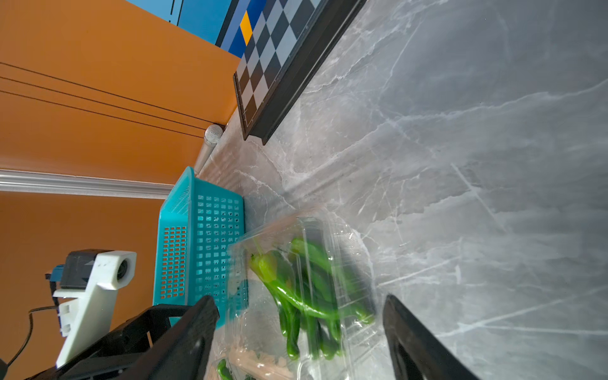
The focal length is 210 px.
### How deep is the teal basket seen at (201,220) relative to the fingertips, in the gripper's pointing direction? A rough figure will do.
Estimated 22 cm.

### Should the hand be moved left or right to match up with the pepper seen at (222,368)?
Hmm, left.

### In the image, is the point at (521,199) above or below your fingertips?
The point at (521,199) appears above the fingertips in the image.

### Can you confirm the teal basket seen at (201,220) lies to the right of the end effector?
No

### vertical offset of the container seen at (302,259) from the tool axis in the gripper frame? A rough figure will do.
It's 8 cm down in the gripper's frame.

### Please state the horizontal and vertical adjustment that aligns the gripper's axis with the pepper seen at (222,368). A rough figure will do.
It's 10 cm left and 23 cm down in the gripper's frame.

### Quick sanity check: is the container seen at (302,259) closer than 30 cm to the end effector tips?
Yes

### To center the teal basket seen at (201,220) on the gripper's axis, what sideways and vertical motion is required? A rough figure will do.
Move 16 cm left and 11 cm down.

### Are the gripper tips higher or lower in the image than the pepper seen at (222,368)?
The gripper tips are higher in the image.

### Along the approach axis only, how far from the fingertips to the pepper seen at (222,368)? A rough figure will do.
9 cm.

